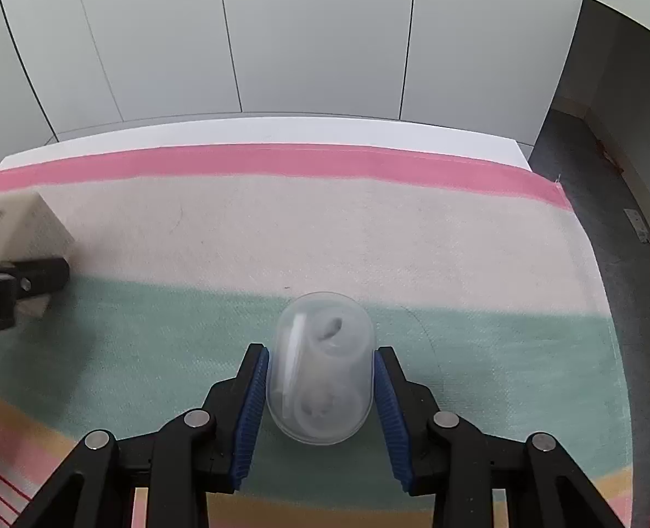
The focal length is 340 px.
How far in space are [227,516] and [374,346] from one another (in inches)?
3.34

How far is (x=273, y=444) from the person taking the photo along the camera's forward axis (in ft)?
0.352

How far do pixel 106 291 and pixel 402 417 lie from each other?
14.6 centimetres

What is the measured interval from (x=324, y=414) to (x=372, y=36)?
0.875 m

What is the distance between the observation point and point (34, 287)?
0.115 meters

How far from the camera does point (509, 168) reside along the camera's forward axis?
0.196 meters

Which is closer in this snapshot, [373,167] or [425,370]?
[425,370]

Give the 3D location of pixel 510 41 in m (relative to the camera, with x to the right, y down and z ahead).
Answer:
(0.478, -0.570, 0.632)

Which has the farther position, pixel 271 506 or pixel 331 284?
pixel 331 284

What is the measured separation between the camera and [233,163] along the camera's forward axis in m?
0.195

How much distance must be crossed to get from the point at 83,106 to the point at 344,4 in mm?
983

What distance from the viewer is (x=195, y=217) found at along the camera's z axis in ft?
0.557

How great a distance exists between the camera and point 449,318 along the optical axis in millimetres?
136

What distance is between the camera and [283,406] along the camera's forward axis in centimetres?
11.0

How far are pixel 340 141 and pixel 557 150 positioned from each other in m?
1.244

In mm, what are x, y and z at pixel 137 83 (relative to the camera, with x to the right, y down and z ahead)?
(-599, -585, 856)

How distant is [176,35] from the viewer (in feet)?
2.384

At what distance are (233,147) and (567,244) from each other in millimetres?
214

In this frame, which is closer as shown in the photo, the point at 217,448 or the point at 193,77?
the point at 217,448

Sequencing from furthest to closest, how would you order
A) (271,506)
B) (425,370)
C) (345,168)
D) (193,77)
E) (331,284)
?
(193,77)
(345,168)
(331,284)
(425,370)
(271,506)

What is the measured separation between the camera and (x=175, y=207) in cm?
17.5

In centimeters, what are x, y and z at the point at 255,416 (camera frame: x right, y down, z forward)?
(-2.1, 4.5, 9.2)

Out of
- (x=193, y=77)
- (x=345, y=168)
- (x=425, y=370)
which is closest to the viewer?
(x=425, y=370)
